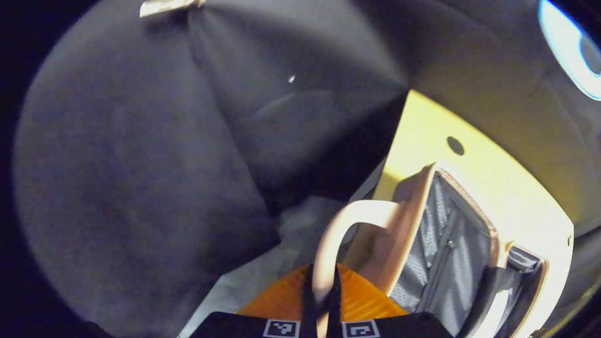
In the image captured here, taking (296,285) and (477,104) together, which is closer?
(296,285)

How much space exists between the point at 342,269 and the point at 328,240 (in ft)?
0.079

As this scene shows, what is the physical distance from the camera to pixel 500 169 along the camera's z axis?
35.0 cm

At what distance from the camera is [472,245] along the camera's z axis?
20.6cm

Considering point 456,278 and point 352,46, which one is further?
point 352,46

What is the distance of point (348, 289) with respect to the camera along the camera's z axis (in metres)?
0.095

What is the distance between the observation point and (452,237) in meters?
0.216

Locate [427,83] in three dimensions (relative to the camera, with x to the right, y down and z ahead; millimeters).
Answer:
(292, -238, 398)

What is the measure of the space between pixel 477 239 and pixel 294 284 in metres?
0.279

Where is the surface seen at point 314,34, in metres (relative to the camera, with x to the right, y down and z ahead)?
(0.015, -0.274, 0.308)

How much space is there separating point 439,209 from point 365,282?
0.182m

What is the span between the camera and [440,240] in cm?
21.6

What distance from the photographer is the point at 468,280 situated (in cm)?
18.4

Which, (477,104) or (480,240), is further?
(477,104)

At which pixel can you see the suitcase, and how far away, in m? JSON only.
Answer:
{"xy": [429, 241], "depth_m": 0.212}

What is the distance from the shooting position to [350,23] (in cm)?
29.1

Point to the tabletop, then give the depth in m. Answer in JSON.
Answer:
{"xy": [493, 183], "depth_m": 0.330}

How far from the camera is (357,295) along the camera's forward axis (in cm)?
8.8

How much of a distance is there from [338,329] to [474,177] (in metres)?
0.447
